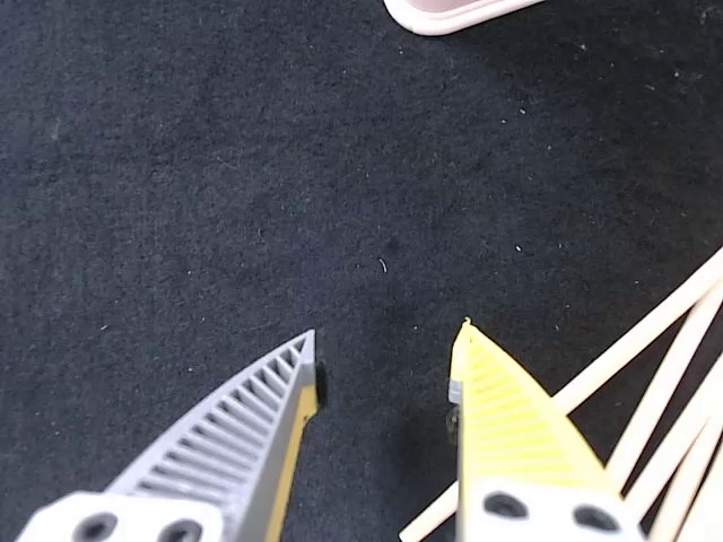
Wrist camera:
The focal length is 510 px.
dist the point at (20, 323) to the point at (192, 233) (meters):
0.06
estimated depth of the point at (590, 191) (meters):
0.17
range to the point at (625, 422) (meters):
0.15
the point at (625, 422) to the point at (308, 261) dist (meters):
0.11
